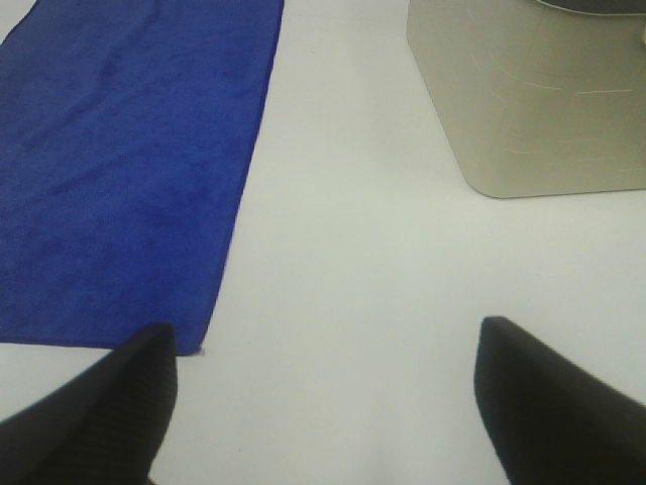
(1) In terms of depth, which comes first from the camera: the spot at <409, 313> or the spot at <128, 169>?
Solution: the spot at <409, 313>
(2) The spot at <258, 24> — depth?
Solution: 66.0 cm
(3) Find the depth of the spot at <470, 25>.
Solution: 43.2 cm
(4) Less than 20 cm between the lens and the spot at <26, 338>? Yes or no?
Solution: no
